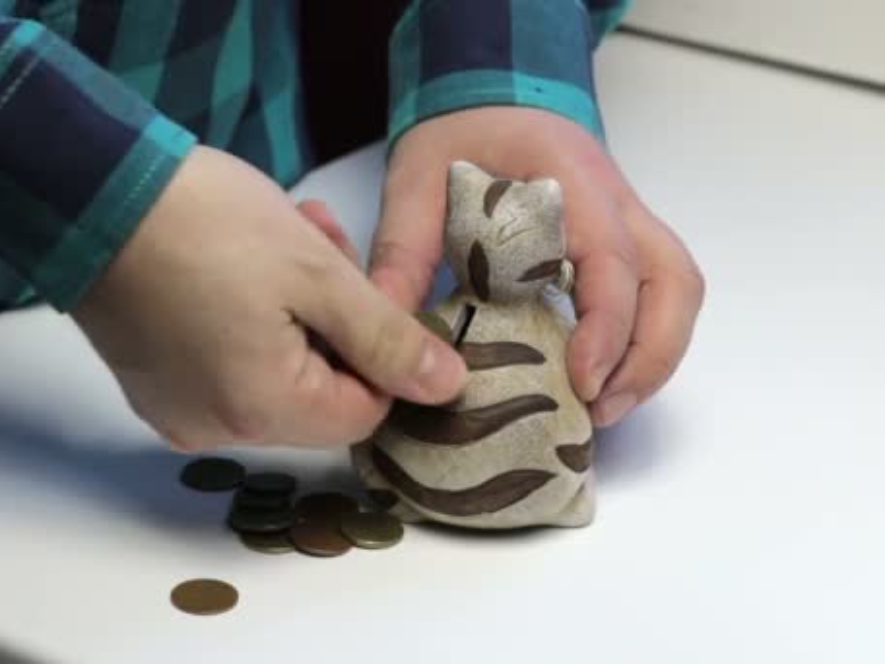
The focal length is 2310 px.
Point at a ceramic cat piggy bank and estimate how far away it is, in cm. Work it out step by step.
Pixel: (507, 379)
Opposite edges: (480, 527), (515, 181)
Size in the image = √((515 - 480)² + (527 - 181)²) = 348 px
True size ≈ 11.0 cm
Depth = focal length · true size / size in the image = 2310 · 11.0 / 348 = 73.0 cm
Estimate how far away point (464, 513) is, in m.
0.726
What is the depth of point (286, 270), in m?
0.701
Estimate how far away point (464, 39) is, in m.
0.881
